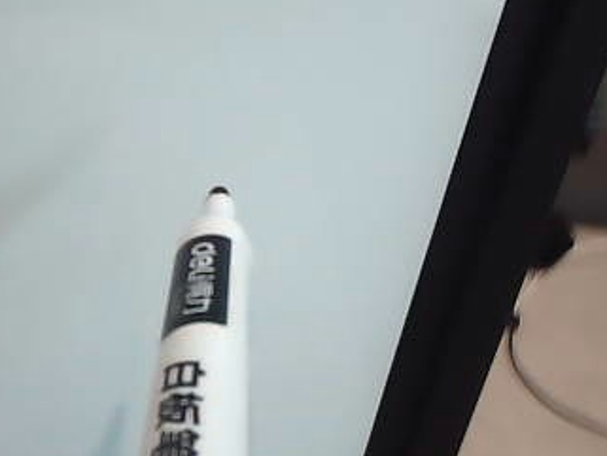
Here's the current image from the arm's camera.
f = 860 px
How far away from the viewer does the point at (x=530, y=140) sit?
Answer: Maybe 12.2 in.
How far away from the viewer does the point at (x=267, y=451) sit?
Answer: Maybe 15.5 in.
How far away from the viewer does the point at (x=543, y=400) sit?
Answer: Maybe 67.2 in.
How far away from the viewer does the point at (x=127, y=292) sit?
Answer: Maybe 13.7 in.
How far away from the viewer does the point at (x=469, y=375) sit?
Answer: Maybe 14.3 in.
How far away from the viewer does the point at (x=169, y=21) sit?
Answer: Maybe 11.6 in.
